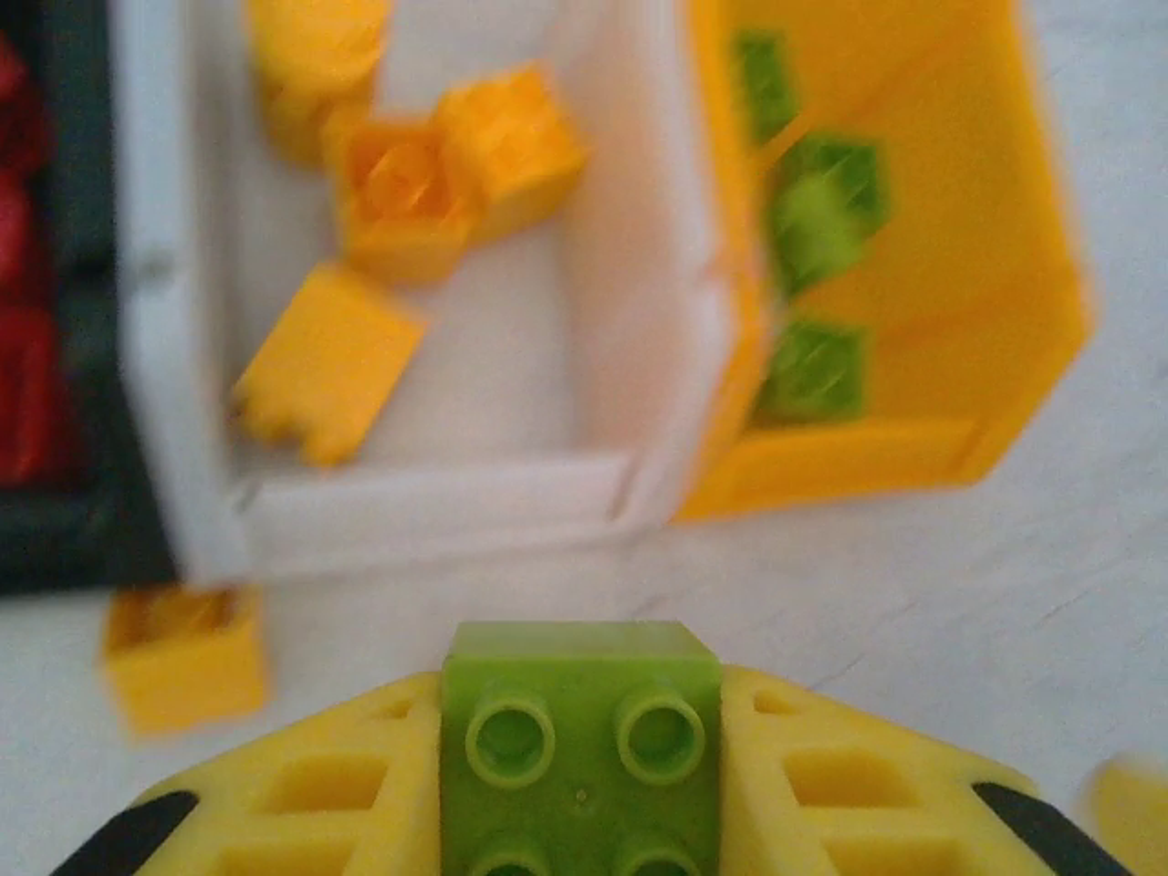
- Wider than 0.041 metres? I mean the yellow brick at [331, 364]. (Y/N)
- N
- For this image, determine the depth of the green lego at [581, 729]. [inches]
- About 3.0 inches.
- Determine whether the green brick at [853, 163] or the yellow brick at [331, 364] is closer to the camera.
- The nearer one is the yellow brick.
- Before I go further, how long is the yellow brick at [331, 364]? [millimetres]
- Somewhere around 44 millimetres.
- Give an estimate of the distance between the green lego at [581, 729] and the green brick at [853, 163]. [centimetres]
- Straight line: 24.1 centimetres.
